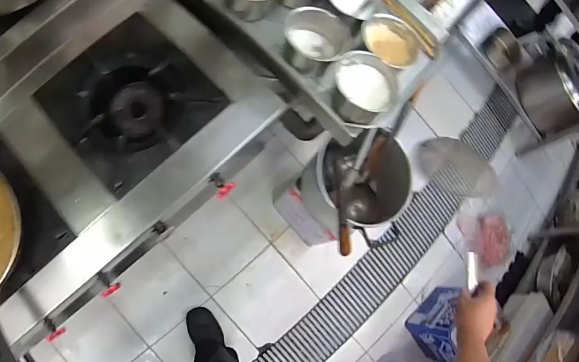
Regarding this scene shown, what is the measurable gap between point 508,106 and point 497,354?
134.1 cm

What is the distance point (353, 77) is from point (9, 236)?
68.3 cm

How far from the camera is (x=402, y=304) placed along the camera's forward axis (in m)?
1.646

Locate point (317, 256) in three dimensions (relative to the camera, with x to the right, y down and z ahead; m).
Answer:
(0.122, 0.304, 1.601)

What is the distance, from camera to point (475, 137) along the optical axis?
1911 millimetres

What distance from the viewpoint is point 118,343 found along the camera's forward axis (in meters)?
1.338

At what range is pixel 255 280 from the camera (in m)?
1.466

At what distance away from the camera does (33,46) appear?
27.79 inches

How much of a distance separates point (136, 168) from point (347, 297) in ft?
3.817

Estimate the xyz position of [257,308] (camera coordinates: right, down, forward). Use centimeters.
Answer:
(-10.6, 48.4, 145.7)

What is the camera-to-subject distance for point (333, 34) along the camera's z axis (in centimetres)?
74.2

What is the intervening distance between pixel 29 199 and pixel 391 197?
898mm

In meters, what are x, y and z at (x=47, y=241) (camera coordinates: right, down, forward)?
(-0.454, 0.119, 0.641)

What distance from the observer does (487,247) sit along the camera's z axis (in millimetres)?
1726

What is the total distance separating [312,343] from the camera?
1528 millimetres

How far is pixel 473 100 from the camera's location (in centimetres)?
202.7
